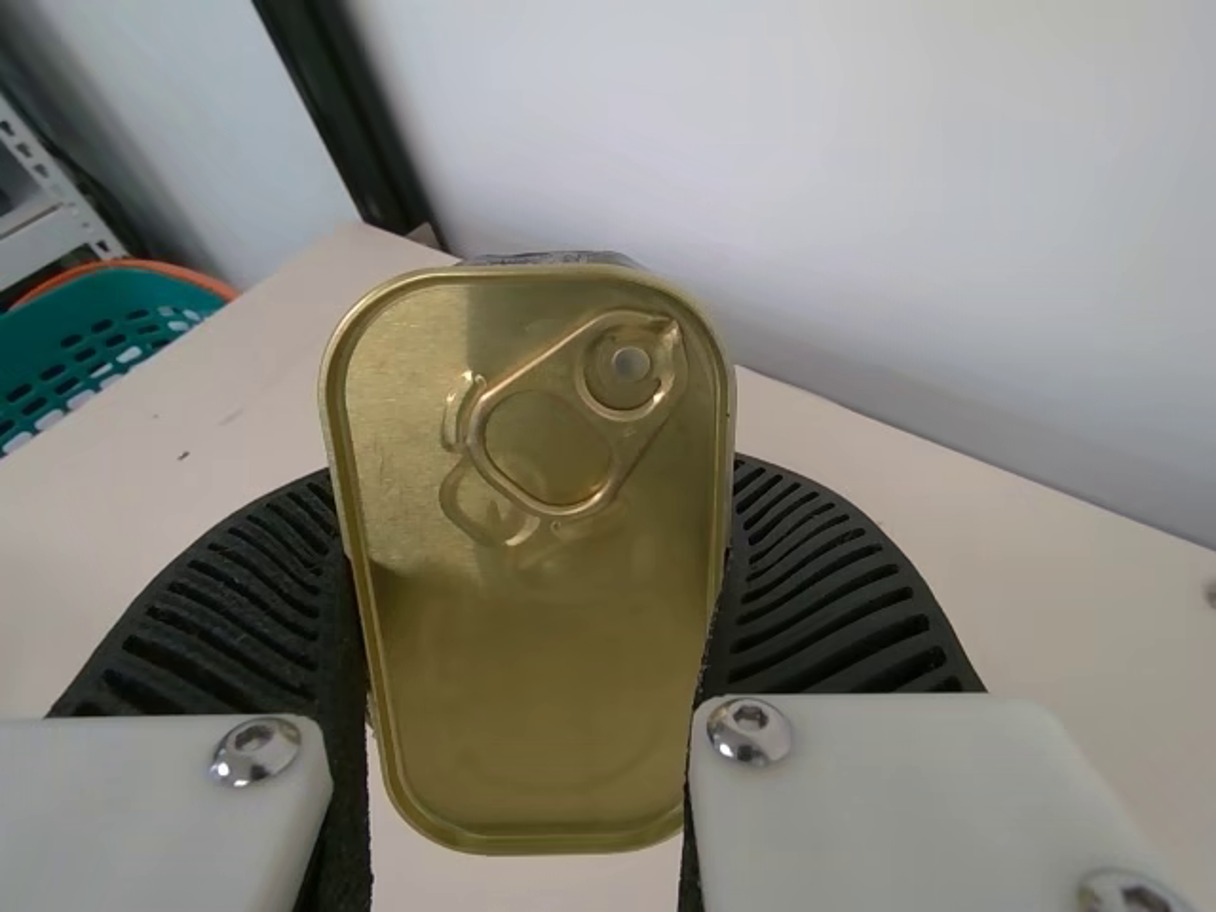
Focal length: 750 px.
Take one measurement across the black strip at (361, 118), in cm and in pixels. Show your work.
Physical span ≈ 5.2 cm
Opposite edges: (323, 138), (386, 106)
Span in the image = √((386 − 323)² + (138 − 106)²) = 71 px
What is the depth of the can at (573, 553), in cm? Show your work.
Physical span ≈ 4.8 cm
Opposite edges: (348, 553), (722, 553)
Span in the image = 722 − 348 = 374 px
Distance = focal length × physical span ÷ span in the image = 750 × 4.8 ÷ 374 = 9.6 cm
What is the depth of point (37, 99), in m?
1.202
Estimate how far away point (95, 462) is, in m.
0.479
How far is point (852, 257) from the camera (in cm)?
36.0
